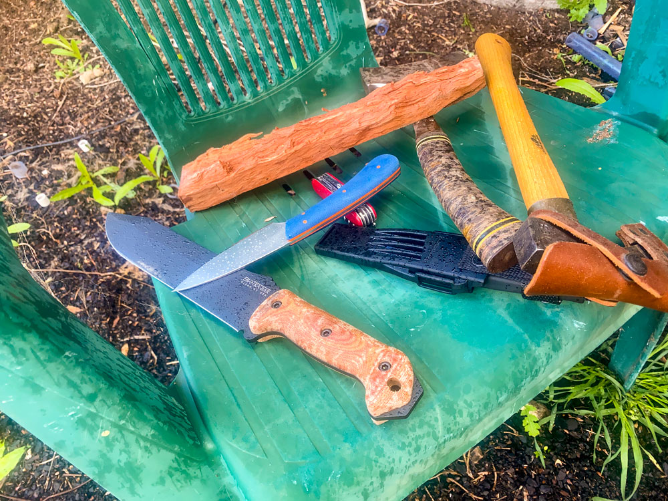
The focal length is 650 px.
the fixed blade knife @ [272, 314] grasp width: 42 mm
distant one of the wooden log, the fixed blade knife @ [272, 314]: the wooden log
max dimension of the wooden log: 298 mm
